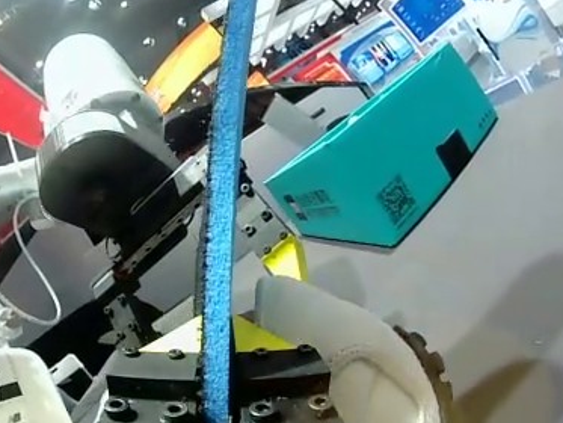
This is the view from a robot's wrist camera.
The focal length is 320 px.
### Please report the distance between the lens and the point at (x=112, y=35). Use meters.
4.601 m

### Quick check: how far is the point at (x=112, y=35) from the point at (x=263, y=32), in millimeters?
3355 mm

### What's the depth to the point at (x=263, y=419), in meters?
0.063 m

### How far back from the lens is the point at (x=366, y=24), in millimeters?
6449 mm

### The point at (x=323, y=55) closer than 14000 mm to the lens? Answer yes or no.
yes

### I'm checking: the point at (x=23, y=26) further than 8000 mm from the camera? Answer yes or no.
no

